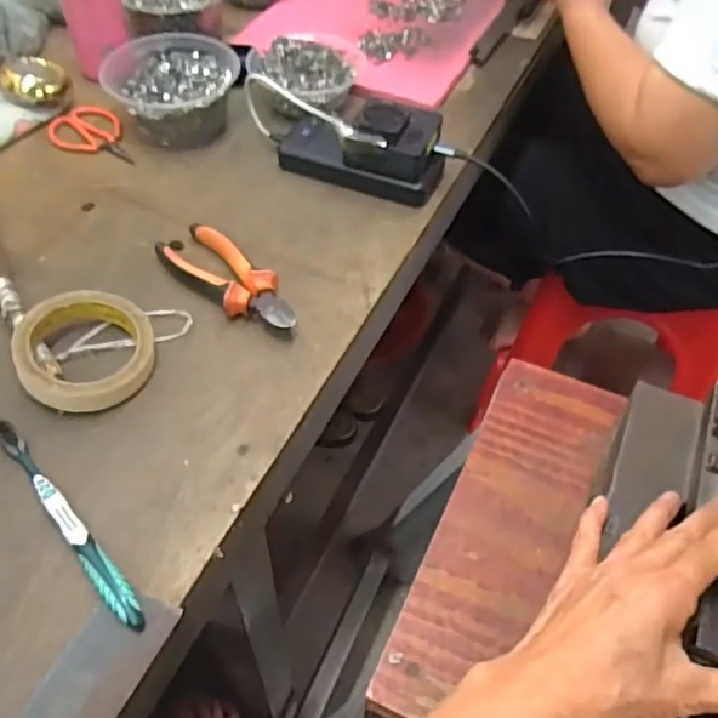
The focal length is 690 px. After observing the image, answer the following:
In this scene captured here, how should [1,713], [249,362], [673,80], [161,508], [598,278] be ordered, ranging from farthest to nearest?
1. [598,278]
2. [673,80]
3. [249,362]
4. [161,508]
5. [1,713]

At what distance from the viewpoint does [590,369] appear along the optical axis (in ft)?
4.778

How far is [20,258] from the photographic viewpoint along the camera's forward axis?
58.8cm

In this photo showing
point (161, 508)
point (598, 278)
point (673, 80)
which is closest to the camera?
point (161, 508)

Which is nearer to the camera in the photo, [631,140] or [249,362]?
[249,362]

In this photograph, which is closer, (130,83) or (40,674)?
(40,674)

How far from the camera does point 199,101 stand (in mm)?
683

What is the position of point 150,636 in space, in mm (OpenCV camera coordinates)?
(-122, 162, 406)

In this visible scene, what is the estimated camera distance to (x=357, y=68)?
0.764m

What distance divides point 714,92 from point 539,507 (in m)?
0.441

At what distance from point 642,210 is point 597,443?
49.6 cm

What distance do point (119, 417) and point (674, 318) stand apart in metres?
0.806

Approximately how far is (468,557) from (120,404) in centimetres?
27.5

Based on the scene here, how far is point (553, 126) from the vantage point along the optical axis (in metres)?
0.943

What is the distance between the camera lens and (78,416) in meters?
0.506

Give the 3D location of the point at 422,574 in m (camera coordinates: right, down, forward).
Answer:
(0.044, 0.148, 0.476)

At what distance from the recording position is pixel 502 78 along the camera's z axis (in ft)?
2.682

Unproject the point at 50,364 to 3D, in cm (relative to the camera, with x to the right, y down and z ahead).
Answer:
(-23.1, 0.4, 51.9)

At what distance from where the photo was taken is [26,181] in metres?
0.659

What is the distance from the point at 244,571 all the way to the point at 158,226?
32.0 centimetres

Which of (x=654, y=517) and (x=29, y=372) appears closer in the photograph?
(x=654, y=517)

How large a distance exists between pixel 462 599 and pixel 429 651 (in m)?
0.041

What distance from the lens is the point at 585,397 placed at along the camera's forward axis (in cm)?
57.8
